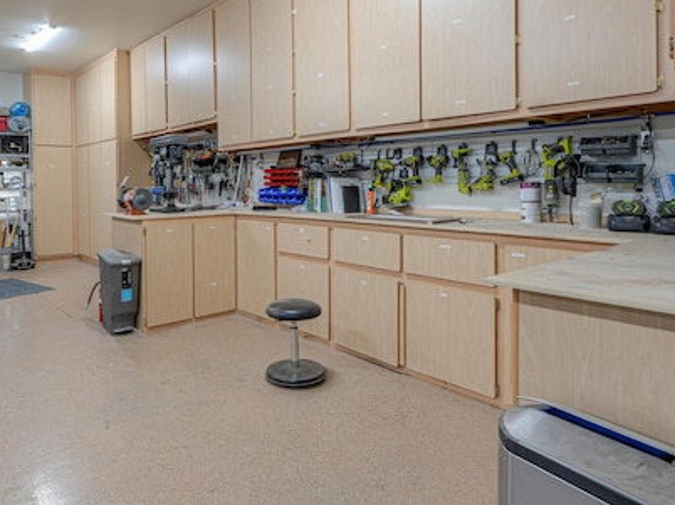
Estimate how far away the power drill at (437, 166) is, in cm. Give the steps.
Opposite edges: (438, 145), (440, 183)
Physical size ≈ 27.2 cm
Size in pixels = √((440 - 438)² + (183 - 145)²) = 38 px
Focal length ≈ 480 px
Distance from the camera = focal length · physical size / size in pixels = 480 · 27.2 / 38 = 343.6 cm
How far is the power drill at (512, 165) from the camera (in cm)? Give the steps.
Opposite edges: (511, 141), (520, 181)
Physical size ≈ 26.9 cm
Size in pixels = √((520 - 511)² + (181 - 141)²) = 41 px
Distance from the camera = focal length · physical size / size in pixels = 480 · 26.9 / 41 = 314.9 cm
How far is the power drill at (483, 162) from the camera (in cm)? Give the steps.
Opposite edges: (490, 141), (480, 191)
Physical size ≈ 34.3 cm
Size in pixels = √((490 - 480)² + (191 - 141)²) = 51 px
Distance from the camera = focal length · physical size / size in pixels = 480 · 34.3 / 51 = 322.8 cm
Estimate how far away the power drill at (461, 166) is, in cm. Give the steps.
Opposite edges: (461, 144), (462, 193)
Physical size ≈ 34.8 cm
Size in pixels = √((462 - 461)² + (193 - 144)²) = 49 px
Distance from the camera = focal length · physical size / size in pixels = 480 · 34.8 / 49 = 340.9 cm
